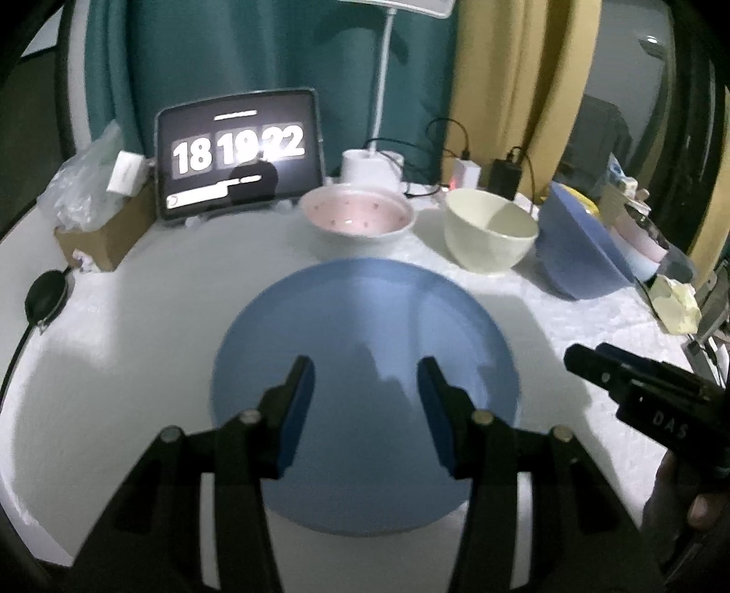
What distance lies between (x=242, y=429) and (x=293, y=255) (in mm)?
249

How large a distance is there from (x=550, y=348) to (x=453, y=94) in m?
0.408

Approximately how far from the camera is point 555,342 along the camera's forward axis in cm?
23.6

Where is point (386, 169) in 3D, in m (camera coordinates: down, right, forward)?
(-0.184, 0.033, 0.380)

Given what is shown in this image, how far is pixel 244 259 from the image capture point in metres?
0.290

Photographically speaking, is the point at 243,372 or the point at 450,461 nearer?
the point at 450,461

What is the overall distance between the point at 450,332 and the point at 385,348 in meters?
0.051

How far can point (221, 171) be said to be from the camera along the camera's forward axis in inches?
12.83

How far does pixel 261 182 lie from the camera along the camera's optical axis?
0.351 m

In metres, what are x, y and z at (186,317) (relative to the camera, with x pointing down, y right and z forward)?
(0.021, -0.164, 0.223)

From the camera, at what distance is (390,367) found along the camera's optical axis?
0.634 ft

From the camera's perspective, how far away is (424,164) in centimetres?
46.5

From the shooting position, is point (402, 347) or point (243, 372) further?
point (402, 347)

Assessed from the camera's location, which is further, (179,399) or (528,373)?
(528,373)

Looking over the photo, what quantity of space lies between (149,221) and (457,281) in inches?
17.16

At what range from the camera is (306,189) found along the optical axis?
377 millimetres

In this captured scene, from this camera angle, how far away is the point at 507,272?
1.028 feet

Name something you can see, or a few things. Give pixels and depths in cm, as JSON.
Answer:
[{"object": "tablet", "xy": [237, 151], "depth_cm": 32.7}, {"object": "blue plate", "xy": [365, 365], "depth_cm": 19.4}]
